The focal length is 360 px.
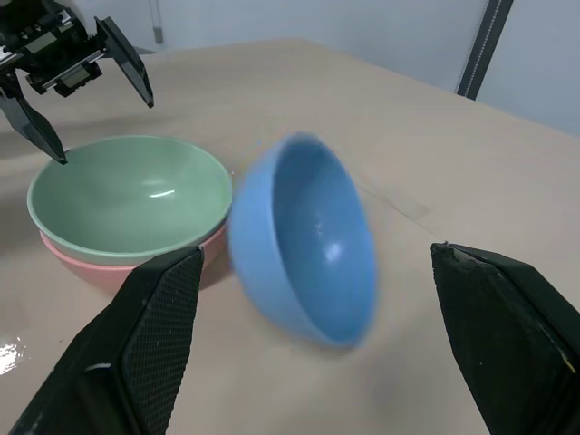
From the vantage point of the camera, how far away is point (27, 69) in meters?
0.242

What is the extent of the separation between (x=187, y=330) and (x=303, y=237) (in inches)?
7.20

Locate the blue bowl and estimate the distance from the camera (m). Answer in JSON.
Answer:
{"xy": [309, 254], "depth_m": 0.261}

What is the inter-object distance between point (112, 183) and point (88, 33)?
111 mm

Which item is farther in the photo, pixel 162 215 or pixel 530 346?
pixel 162 215

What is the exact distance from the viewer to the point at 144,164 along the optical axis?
0.990 feet

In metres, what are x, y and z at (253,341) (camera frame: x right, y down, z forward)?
(-0.021, 0.081, 0.234)

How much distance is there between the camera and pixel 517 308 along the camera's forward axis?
6.4 cm

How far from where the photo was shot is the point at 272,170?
0.644 ft

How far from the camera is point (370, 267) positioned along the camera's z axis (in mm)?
257

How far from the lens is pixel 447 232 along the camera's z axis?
34.5cm

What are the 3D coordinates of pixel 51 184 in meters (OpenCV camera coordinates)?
(-0.166, -0.024, 0.251)

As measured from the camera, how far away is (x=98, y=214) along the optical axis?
10.95 inches

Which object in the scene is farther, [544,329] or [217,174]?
[217,174]

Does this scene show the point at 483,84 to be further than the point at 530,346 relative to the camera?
Yes

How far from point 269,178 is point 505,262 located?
13.2 cm

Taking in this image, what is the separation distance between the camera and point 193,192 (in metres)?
0.305
